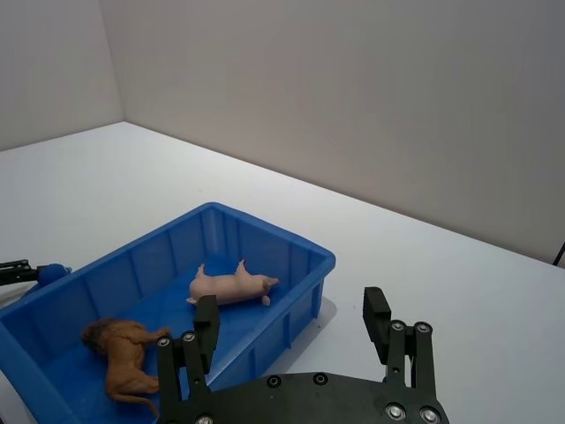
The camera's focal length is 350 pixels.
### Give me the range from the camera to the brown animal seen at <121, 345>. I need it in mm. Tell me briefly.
The brown animal seen at <121, 345> has a depth from the camera of 293 millimetres.

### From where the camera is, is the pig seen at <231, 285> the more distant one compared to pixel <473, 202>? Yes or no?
No.

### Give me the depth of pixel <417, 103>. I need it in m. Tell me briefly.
The range from the camera to pixel <417, 103> is 0.462 metres.

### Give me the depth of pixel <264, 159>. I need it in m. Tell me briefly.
The camera sees pixel <264, 159> at a depth of 0.670 metres.

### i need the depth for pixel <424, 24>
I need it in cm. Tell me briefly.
From the lens, pixel <424, 24> is about 42.0 centimetres away.

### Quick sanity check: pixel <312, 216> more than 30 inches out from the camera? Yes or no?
No.

